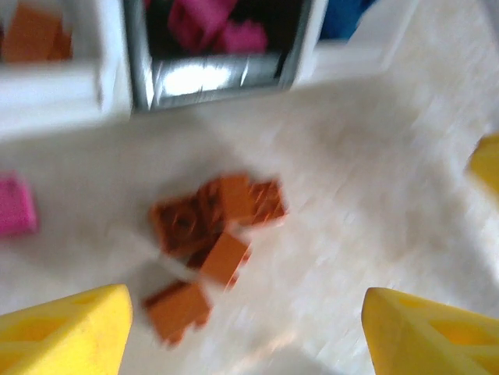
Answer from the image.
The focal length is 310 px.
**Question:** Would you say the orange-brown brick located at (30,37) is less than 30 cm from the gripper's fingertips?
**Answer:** Yep

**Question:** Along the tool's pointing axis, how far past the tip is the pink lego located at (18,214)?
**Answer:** 1.9 in

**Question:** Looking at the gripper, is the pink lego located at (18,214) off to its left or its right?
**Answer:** Left

